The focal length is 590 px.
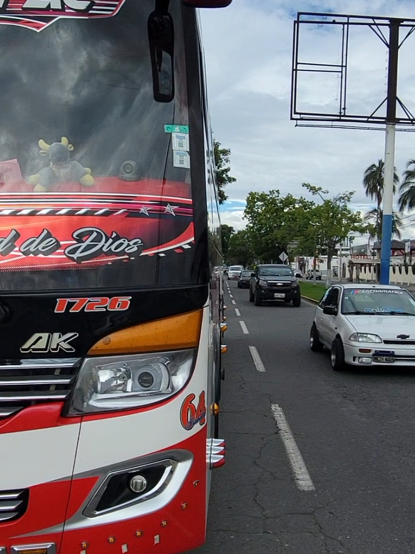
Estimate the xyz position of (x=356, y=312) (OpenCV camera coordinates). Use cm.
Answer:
(256, 60, 1021)

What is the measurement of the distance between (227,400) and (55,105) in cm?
576

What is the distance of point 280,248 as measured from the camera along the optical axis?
6396cm

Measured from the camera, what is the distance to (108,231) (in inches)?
105

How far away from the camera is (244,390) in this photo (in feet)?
27.7

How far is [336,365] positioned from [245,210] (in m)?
49.4

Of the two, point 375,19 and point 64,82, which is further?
point 375,19

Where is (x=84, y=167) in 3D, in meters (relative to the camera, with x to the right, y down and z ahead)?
(-0.56, -0.50, 2.73)

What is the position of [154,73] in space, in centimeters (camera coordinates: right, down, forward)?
(-25, -96, 283)

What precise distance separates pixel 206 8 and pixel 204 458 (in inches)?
80.2

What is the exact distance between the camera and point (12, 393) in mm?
2482

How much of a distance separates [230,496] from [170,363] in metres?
2.37

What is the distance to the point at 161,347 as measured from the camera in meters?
2.63

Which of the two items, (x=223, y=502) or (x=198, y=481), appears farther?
(x=223, y=502)

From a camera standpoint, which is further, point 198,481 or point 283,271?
point 283,271

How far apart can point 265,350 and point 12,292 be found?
10.0 metres

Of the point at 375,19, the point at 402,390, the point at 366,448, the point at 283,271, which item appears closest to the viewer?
the point at 366,448

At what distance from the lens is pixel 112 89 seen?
2.79 meters

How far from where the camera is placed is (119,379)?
8.52 feet

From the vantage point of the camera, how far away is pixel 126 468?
2.56 metres

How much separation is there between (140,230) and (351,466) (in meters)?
3.61

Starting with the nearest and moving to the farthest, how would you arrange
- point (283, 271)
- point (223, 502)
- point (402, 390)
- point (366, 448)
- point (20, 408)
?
point (20, 408)
point (223, 502)
point (366, 448)
point (402, 390)
point (283, 271)

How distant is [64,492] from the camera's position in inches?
98.9
